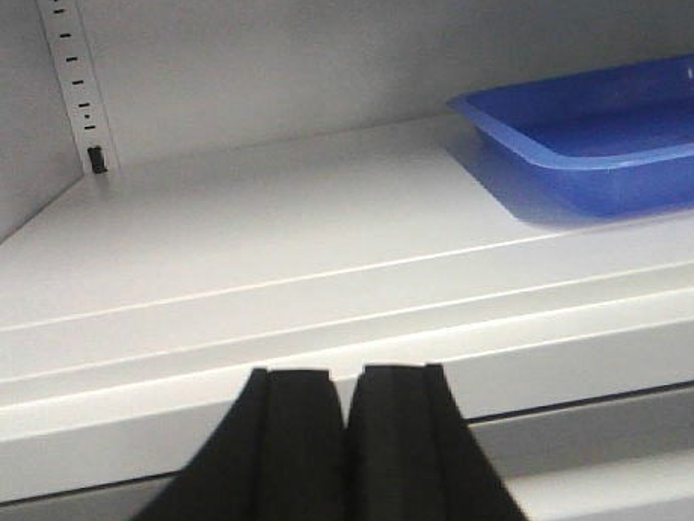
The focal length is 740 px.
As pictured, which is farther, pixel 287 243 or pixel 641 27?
pixel 641 27

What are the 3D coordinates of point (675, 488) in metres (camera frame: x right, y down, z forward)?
(0.119, 0.082, 0.276)

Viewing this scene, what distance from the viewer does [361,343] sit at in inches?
10.92

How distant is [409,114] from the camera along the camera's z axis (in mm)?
668

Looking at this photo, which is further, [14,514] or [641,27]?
[641,27]

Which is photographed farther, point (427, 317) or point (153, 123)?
point (153, 123)

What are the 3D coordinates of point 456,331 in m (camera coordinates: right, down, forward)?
(0.040, 0.026, 0.275)

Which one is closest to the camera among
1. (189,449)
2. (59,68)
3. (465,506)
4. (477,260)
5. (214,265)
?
(465,506)

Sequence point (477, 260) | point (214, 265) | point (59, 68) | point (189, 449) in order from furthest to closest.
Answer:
1. point (59, 68)
2. point (214, 265)
3. point (477, 260)
4. point (189, 449)

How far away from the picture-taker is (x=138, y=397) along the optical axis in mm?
265

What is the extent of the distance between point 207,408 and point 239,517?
0.180m

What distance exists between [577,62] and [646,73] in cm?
12.6

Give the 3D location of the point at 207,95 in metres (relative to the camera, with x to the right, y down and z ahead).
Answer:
(-0.123, -0.145, 0.650)

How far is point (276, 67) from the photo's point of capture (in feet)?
2.125

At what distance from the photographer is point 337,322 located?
27.8 cm

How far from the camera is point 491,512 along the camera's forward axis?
0.083m

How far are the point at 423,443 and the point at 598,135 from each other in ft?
1.438

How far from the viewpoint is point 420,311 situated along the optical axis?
277 millimetres

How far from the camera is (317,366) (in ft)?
0.868

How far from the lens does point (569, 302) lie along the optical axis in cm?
27.7

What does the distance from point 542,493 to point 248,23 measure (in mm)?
485

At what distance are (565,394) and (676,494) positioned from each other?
0.059 metres

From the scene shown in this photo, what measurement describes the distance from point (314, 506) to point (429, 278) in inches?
8.96
